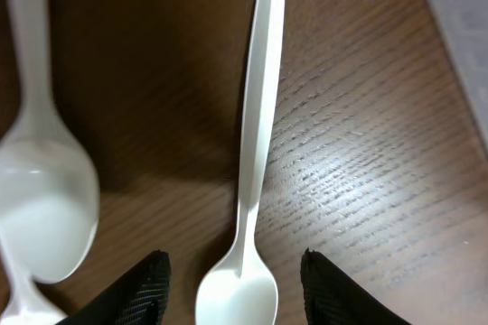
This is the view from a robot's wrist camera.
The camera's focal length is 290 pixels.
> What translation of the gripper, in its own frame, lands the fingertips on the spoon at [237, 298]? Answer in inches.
right 0.1 in, down 1.8 in and forward 1.0 in
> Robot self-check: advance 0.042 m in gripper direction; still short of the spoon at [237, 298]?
no
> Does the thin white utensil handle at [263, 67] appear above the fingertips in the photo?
yes
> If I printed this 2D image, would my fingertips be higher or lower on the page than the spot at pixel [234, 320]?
higher
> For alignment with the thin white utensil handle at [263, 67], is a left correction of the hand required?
no
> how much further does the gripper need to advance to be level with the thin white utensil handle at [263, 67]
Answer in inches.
1.4 in
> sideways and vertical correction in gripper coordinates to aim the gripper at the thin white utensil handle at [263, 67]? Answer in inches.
right 0.5 in and up 2.3 in
